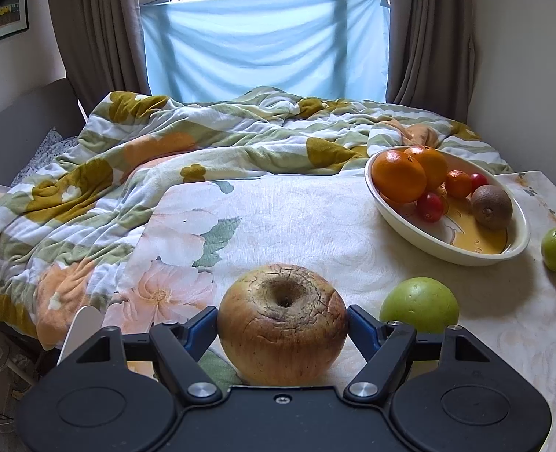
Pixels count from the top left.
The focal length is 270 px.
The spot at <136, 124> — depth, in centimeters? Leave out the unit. 81.9
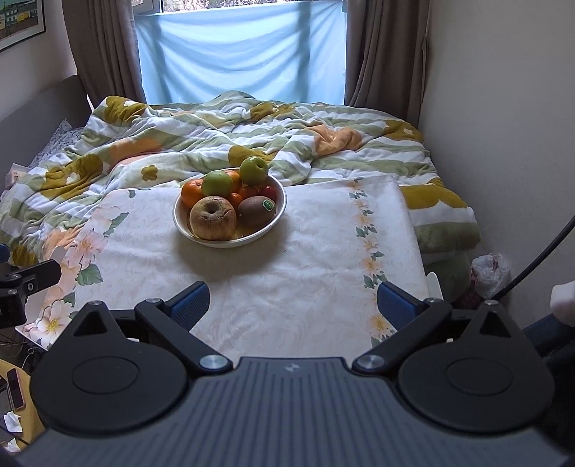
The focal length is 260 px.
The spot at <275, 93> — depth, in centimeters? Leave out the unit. 151.2
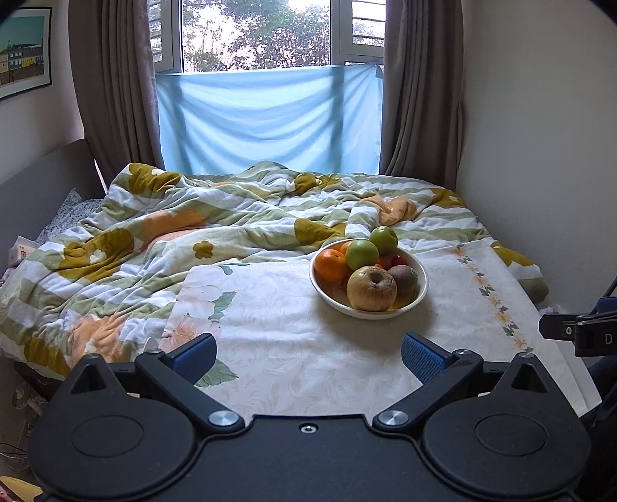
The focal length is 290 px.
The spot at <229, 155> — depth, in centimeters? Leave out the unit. 153.3
